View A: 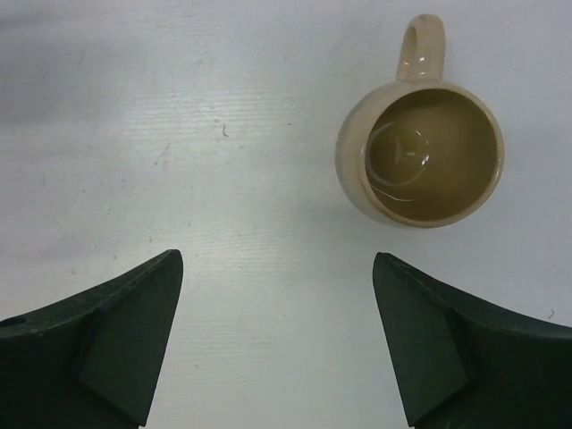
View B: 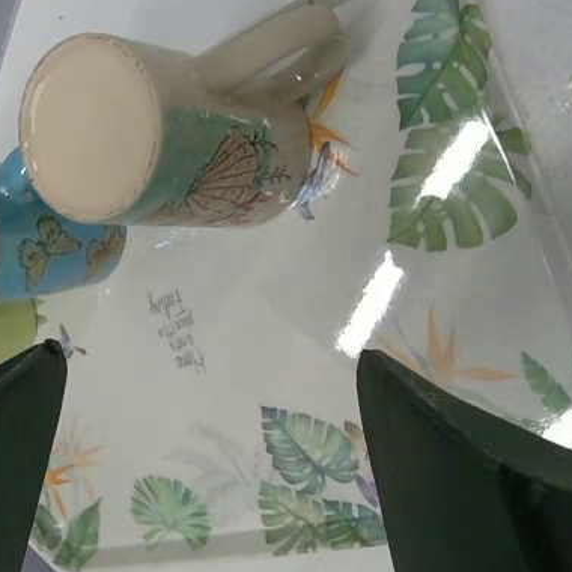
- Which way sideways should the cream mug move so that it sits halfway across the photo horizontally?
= right
